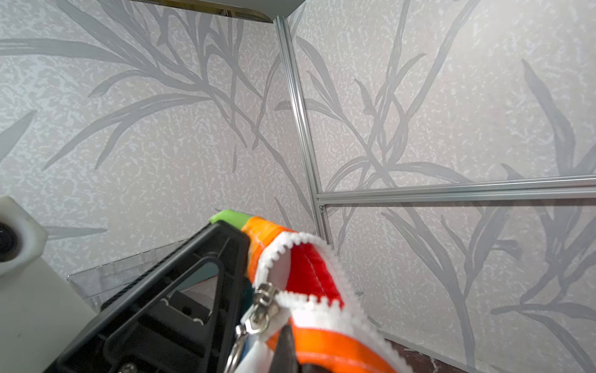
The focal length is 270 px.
depth to the spot at pixel (46, 308) = 12.7 cm.
camera proximity the spot at pixel (43, 26) vs the spot at pixel (226, 365) = The spot at pixel (226, 365).
the spot at pixel (13, 195) depth value = 48.9 cm.
depth at the spot at pixel (293, 84) = 87.6 cm.
range to the spot at pixel (483, 193) = 53.3 cm.
dist the spot at pixel (483, 193) to the spot at pixel (193, 54) = 73.5 cm.
